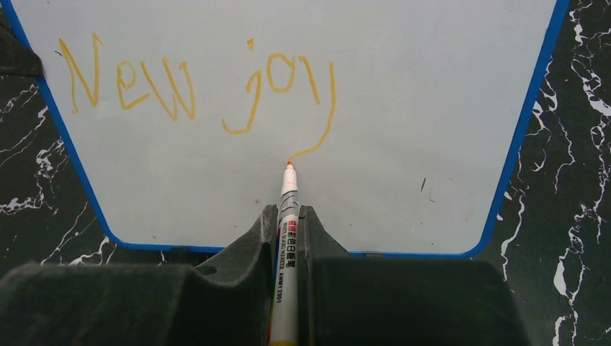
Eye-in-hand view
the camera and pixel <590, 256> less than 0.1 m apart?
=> no
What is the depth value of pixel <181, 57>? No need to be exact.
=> 0.18 m
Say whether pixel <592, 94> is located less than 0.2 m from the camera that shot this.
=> no
